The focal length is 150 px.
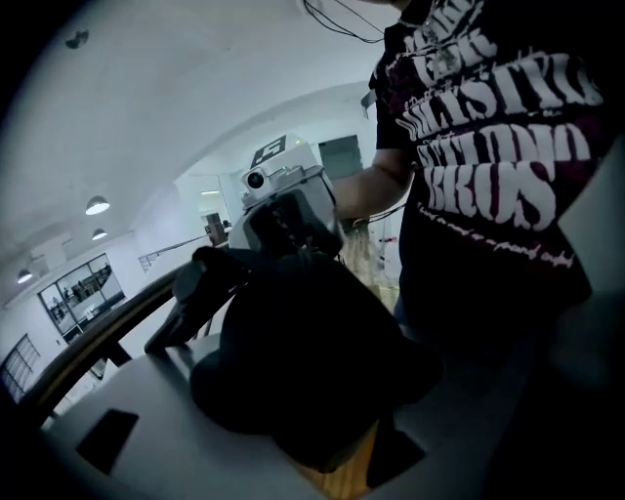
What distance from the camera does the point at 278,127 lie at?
2.61 m

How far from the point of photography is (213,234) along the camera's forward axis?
2.08m

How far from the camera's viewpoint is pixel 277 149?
0.15 meters

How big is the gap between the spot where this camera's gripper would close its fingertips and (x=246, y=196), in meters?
0.14

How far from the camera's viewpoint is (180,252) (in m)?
1.56

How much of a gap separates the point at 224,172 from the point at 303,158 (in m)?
4.53

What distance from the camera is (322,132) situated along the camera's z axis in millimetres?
2666

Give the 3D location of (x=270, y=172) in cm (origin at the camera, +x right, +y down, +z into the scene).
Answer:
(-5.0, -8.8, 15.4)

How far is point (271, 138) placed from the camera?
113.53 inches

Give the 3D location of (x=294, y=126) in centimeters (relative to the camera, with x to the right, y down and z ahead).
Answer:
(-42.5, -260.4, 259.3)

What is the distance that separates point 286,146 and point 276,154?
0.050ft

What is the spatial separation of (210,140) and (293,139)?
2.23 meters

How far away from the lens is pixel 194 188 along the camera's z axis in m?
2.68

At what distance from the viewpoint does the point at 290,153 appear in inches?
5.73

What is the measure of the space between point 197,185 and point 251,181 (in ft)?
12.99

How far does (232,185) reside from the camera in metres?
3.73

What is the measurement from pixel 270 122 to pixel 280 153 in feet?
11.71

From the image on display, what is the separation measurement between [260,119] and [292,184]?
195.4 centimetres

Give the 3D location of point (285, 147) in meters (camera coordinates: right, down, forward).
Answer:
(-0.033, -0.115, 0.147)
